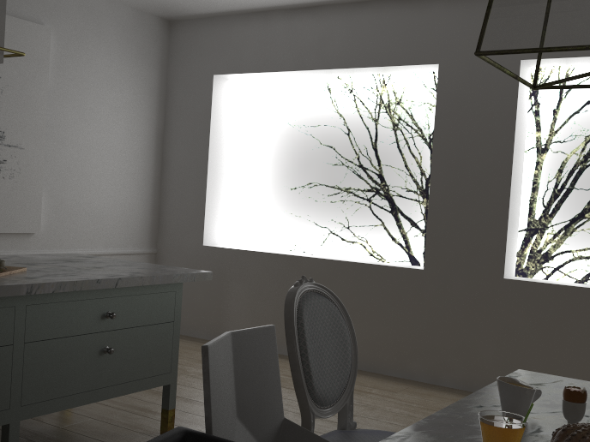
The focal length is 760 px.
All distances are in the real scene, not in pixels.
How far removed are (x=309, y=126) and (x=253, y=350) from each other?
3967 millimetres

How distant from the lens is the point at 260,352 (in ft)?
5.97

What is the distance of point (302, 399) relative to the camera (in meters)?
2.07

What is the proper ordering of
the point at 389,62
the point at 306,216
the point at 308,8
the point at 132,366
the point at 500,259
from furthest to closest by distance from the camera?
the point at 306,216
the point at 308,8
the point at 389,62
the point at 500,259
the point at 132,366

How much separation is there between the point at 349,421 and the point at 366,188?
10.6ft

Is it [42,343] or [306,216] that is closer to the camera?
[42,343]

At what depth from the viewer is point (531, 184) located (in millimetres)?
4775

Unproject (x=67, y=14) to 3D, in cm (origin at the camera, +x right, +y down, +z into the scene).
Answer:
(-150, -135, 497)

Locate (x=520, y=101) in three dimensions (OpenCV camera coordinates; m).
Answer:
(1.30, -0.69, 4.46)

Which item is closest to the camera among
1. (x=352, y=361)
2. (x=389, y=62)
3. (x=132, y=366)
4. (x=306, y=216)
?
(x=352, y=361)

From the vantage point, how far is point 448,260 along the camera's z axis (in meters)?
4.62

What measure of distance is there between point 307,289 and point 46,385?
1.09 m

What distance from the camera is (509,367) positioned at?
4.41 meters

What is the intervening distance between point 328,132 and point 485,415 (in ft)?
14.7

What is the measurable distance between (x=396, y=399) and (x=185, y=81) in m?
2.90

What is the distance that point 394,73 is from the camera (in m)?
5.27

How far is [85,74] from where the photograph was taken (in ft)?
16.8

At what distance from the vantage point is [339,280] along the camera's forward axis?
16.4 ft

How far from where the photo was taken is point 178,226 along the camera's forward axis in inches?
226

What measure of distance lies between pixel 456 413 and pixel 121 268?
1793 mm

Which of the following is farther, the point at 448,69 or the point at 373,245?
the point at 373,245

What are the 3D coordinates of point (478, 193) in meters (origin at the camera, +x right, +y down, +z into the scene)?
(1.08, -0.16, 4.53)
